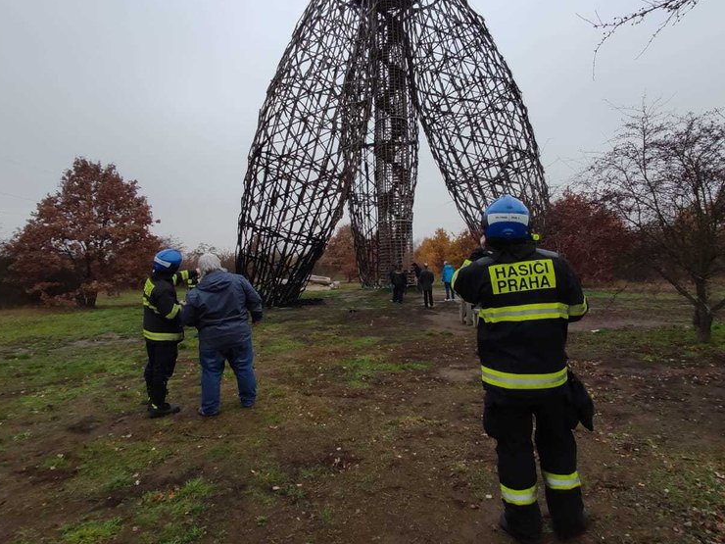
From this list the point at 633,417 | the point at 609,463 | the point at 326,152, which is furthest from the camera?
the point at 326,152

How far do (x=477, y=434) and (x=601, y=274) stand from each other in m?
5.18

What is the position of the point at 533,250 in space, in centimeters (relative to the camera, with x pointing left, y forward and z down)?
(-103, 267, -13)

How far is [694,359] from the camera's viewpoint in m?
6.58

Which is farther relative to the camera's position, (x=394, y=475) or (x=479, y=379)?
(x=479, y=379)

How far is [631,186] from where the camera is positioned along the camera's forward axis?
711 centimetres

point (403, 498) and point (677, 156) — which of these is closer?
point (403, 498)

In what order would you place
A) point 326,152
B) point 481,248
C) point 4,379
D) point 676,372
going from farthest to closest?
point 326,152
point 4,379
point 676,372
point 481,248

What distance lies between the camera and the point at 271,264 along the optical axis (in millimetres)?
14225

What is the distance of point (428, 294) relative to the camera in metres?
14.7

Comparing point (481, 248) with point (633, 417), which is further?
point (633, 417)

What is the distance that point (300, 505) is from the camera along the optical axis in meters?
3.24

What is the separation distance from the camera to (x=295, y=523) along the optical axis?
3019 mm

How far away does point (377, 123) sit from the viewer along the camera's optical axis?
17541mm

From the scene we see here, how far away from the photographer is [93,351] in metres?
9.69

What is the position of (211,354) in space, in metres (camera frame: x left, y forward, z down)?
(1.63, 4.96, 0.88)

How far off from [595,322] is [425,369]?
581 cm

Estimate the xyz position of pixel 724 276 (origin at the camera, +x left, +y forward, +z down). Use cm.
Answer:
(-576, 700, 7)

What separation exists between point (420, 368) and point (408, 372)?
0.34m

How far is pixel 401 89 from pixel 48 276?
1771 cm

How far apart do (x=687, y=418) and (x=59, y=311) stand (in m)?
22.6

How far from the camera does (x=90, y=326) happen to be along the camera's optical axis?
560 inches

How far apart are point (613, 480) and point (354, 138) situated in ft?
36.5
